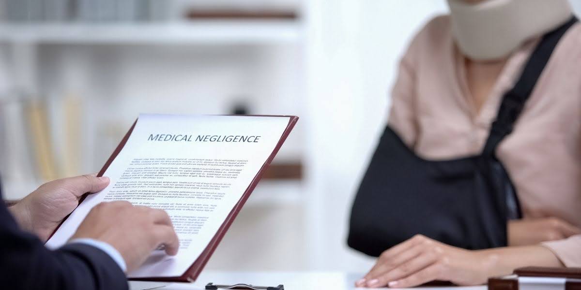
In this picture, how far from the camera is the red folder? Reply in plain English.
The camera is 1.14 metres from the red folder.
Pick the farther one: the surface at 73,139 or the document seen at 186,177. Reply in plain English.
I think the surface at 73,139.
Checking: how far is the black sling strap seen at 523,89 from my camera right now? Reply in plain English.
Close to 1.56 metres.
